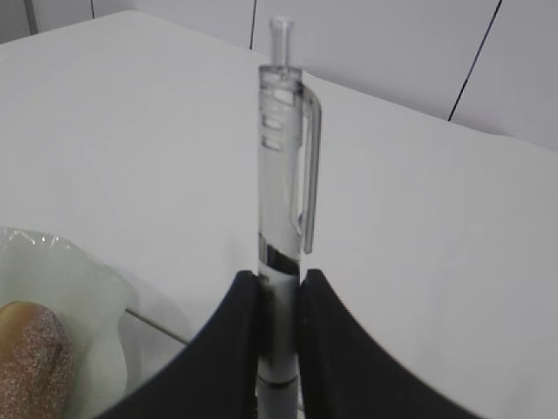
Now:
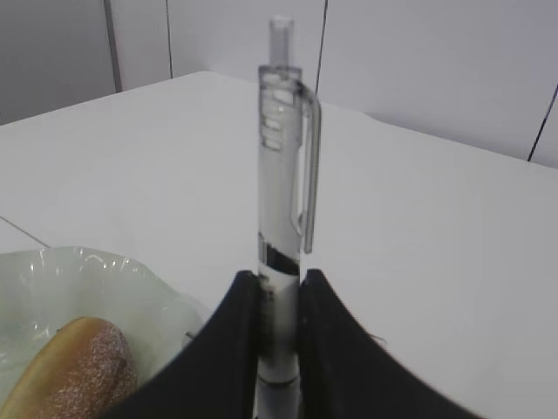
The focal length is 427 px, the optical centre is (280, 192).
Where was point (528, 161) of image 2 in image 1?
[450, 121]
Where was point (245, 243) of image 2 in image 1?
[181, 210]
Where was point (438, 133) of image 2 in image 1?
[371, 91]
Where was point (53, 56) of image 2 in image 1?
out of view
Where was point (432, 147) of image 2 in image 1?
[365, 105]
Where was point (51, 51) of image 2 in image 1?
out of view
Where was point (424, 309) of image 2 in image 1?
[351, 270]
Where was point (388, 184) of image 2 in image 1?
[323, 145]
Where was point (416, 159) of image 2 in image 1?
[350, 118]
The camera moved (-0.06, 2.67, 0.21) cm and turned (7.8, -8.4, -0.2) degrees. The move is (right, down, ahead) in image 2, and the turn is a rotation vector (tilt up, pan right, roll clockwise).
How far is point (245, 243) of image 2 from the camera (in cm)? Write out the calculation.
In image 1: (181, 210)
Lens distortion: small
Without the rotation = (181, 210) rotated by (-7.8, 8.4, 0.2) degrees = (244, 268)
Shift in y = 268 - 243 = 25 px
Pixels from centre = 268 - 192 = 76 px
Depth = (focal length * move down - pixels from centre * move ahead) / shift = (427 * 2.67 - 76 * 0.21) / 25 = (1140.09 - 15.96) / 25 = 1124.13 / 25 = 45.0 cm
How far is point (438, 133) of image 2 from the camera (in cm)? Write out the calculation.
In image 1: (371, 91)
Lens distortion: small
Without the rotation = (371, 91) rotated by (-7.8, 8.4, 0.2) degrees = (436, 148)
Shift in y = 148 - 133 = 15 px
Pixels from centre = 148 - 192 = -44 px
Depth = (focal length * move down - pixels from centre * move ahead) / shift = (427 * 2.67 - (-44) * 0.21) / 15 = (1140.09 - (-9.24)) / 15 = 1149.33 / 15 = 76.6 cm
